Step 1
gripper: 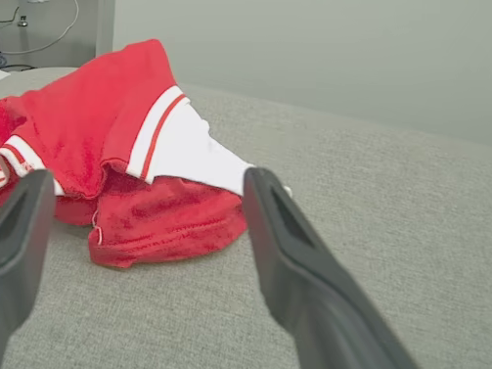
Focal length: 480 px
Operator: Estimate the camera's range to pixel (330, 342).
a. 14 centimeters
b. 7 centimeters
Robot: b
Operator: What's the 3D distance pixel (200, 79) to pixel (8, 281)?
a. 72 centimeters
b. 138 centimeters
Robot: a
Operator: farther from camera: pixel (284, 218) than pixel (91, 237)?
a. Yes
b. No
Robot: b
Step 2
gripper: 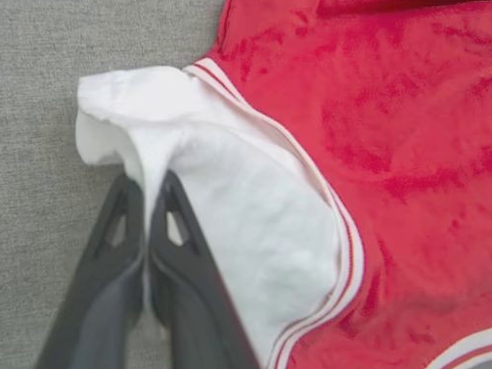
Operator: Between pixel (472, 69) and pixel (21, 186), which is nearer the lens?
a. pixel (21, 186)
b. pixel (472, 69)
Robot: a
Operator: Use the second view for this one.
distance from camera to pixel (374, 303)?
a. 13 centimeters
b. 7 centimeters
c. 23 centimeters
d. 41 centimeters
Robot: c
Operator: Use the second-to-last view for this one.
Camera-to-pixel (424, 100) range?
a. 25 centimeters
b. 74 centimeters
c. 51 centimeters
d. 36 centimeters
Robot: b
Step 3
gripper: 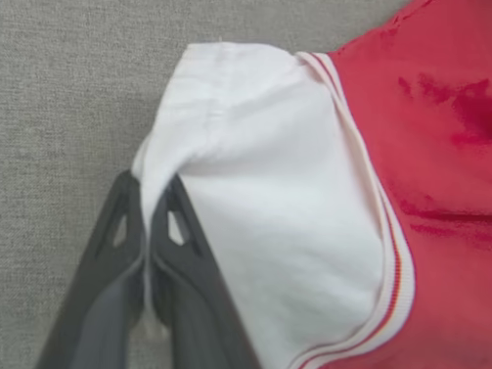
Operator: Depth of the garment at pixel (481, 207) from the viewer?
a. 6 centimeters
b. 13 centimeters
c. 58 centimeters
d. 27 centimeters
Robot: d
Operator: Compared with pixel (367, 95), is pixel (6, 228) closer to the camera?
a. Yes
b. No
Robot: a
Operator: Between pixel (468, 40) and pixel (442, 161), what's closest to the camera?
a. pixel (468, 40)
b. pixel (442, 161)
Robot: b
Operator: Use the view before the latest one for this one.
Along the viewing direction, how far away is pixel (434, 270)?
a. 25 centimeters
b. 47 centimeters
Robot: a
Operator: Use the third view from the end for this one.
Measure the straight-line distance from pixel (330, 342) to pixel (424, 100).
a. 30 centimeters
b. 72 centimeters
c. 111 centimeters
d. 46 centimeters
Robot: b
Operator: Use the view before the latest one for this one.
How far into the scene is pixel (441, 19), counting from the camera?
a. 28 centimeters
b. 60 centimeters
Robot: a
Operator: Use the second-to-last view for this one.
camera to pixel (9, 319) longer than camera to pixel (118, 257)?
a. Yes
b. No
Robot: a
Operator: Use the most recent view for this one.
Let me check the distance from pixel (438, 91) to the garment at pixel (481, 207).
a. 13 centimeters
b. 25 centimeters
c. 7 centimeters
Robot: c
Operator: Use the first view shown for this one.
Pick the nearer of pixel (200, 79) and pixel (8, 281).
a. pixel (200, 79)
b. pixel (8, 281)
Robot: b
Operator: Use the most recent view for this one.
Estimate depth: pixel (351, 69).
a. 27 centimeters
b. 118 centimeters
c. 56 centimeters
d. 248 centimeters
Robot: a
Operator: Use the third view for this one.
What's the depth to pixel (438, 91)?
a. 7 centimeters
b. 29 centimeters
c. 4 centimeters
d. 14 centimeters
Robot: b
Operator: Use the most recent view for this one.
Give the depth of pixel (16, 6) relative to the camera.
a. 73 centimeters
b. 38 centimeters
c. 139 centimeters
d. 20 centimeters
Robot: d
